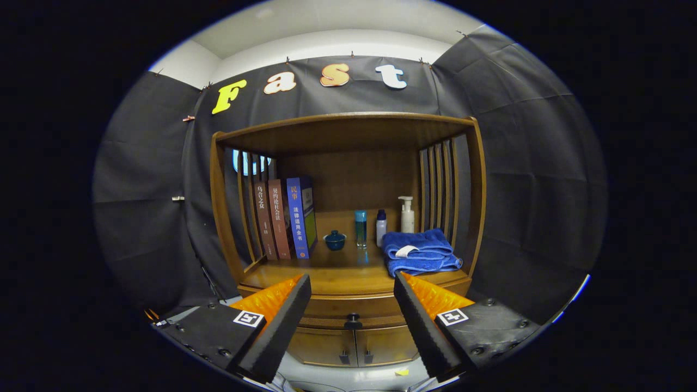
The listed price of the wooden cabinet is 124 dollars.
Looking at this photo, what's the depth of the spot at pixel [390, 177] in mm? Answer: 692 mm
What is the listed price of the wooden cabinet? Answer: 124 dollars
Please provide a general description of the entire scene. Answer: A wooden cabinet with an open shelf stands before dark fabric hung over the walls, with colourful letters mounted above it. The shelf holds several thick books, a small lidded container, a few bottles and a folded cloth. Two gripper jaws with orange parts and square printed markers extend into the foreground.
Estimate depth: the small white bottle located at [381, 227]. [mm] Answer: 607 mm
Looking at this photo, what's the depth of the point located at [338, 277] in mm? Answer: 375 mm
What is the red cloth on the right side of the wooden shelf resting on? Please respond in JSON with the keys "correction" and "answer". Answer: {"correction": "The cloth is blue, not red.", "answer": "It is resting on the wooden surface of the shelf unit."}
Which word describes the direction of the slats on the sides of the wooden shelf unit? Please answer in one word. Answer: Vertical
